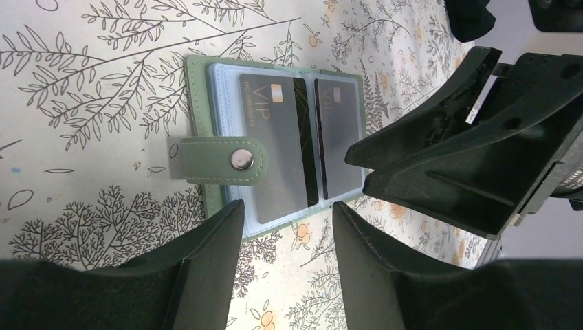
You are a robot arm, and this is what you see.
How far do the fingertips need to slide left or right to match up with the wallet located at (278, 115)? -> left: 0.7 centimeters
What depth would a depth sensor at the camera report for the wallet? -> 18.0 centimeters
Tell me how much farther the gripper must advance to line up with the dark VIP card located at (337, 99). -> 10.0 centimeters
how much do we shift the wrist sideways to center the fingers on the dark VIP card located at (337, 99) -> right: 3.5 centimeters
